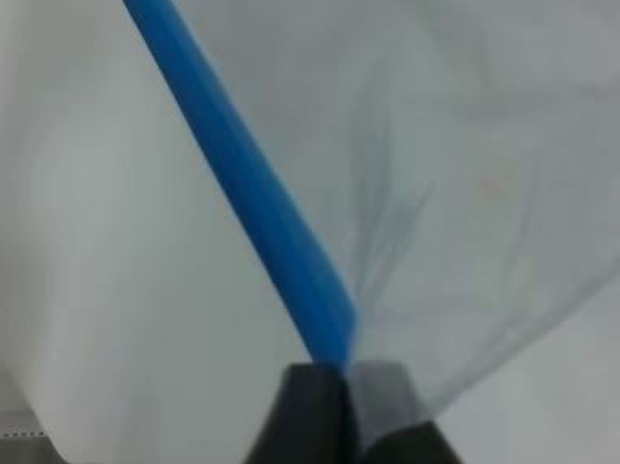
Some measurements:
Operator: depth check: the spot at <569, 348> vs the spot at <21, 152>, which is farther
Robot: spot at <21, 152>
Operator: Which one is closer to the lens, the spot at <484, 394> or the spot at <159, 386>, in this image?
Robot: spot at <484, 394>
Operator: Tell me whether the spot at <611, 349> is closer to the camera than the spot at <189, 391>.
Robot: Yes
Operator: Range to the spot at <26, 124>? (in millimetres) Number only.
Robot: 559
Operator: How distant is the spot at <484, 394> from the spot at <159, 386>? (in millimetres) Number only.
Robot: 186
